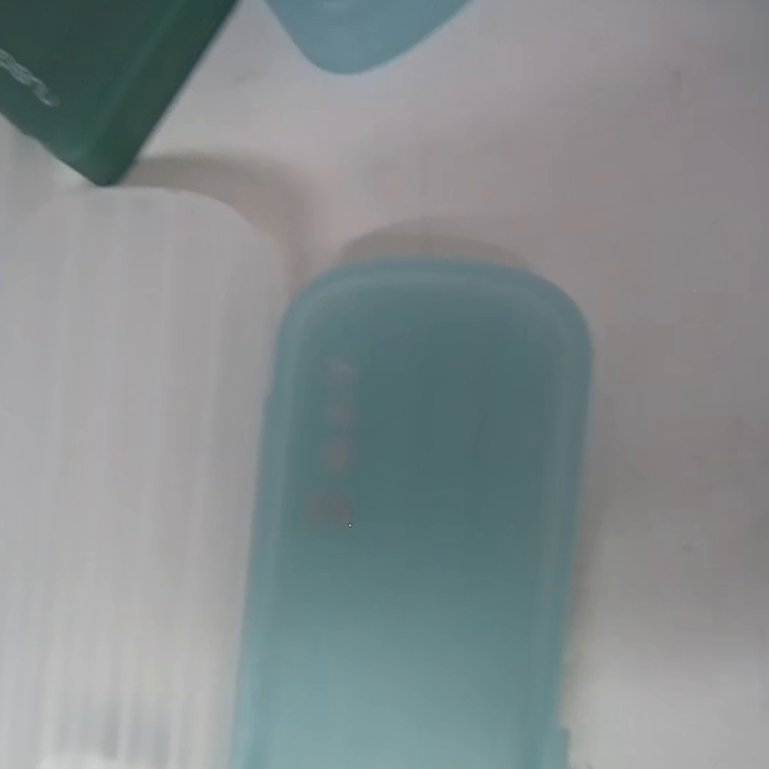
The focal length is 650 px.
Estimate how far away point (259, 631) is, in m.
0.171
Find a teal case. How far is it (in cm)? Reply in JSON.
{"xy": [411, 572], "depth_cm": 16.3}
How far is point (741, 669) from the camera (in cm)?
14.8
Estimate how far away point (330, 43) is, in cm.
16.4
